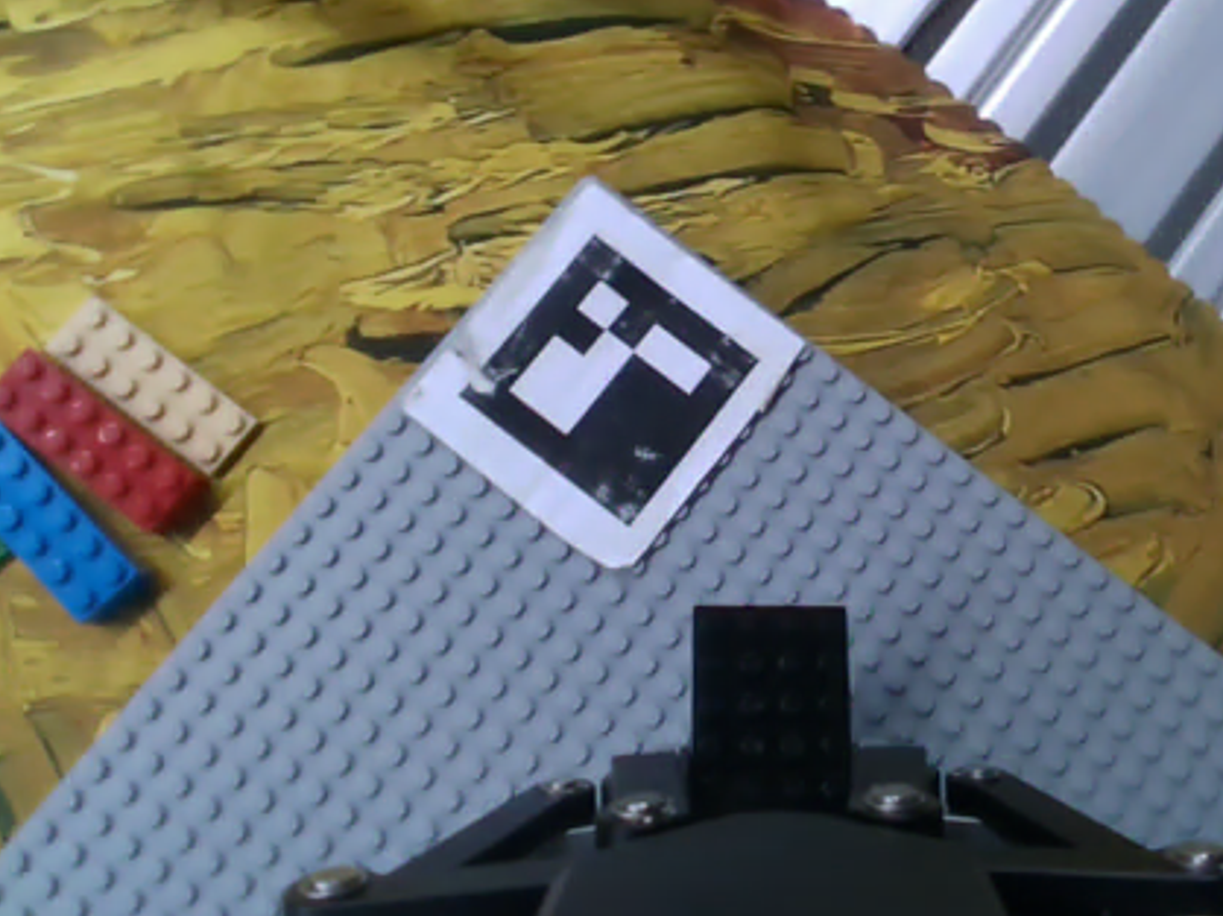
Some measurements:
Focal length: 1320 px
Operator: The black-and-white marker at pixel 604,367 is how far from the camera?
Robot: 309 mm
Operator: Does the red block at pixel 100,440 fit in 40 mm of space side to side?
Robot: Yes
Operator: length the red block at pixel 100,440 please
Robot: 51 mm
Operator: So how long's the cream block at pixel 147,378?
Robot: 48 mm
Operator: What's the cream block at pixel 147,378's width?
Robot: 17 mm
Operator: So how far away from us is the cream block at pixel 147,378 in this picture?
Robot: 298 mm
